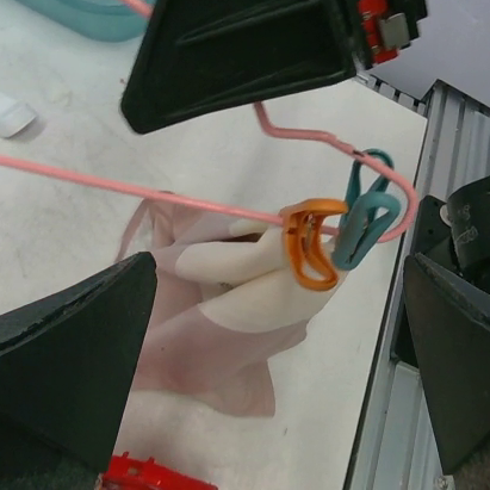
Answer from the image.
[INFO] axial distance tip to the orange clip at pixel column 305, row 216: 3.3cm
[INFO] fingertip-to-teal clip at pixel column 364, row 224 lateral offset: 3.1cm to the right
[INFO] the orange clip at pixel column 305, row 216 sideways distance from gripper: 0.8cm to the right
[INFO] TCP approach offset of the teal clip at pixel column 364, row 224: 3.4cm
